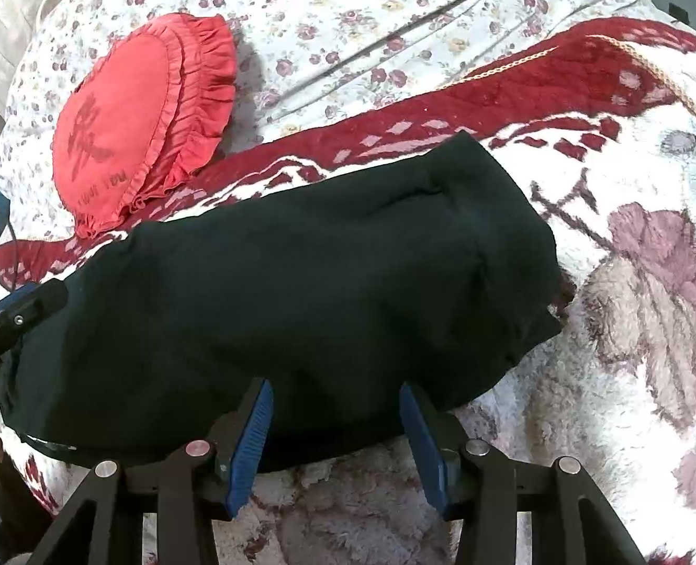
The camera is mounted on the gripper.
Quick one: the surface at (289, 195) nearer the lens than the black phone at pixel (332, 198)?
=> No black phone in this image
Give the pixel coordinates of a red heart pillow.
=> (130, 127)
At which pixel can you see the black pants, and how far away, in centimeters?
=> (287, 289), 14.9 centimeters
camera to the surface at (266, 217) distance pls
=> 19.1 centimeters
